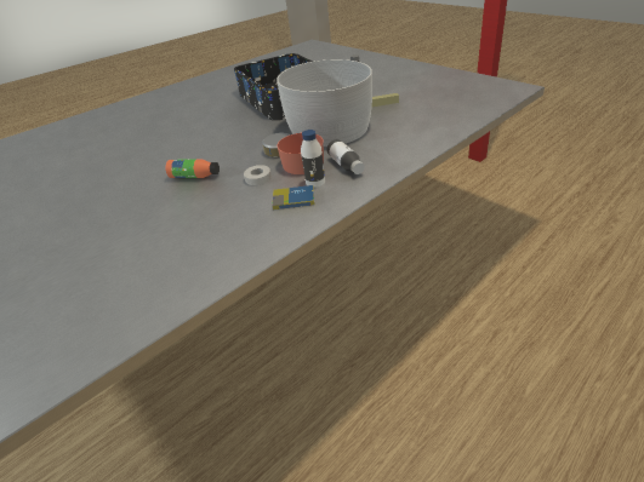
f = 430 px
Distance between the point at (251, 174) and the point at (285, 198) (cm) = 13.6 cm
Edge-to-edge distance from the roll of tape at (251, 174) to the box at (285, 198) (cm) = 5.7 cm
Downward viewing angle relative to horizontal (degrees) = 39°
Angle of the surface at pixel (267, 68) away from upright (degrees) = 0°
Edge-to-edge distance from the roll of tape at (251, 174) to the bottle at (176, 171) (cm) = 7.3 cm
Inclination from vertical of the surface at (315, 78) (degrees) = 2°
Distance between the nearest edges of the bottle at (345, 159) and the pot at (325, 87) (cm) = 4.4 cm
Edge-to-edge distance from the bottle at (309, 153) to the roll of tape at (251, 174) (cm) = 9.2 cm
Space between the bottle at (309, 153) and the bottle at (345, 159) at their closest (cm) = 5.0 cm
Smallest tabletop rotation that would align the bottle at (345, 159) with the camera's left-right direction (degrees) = 65°
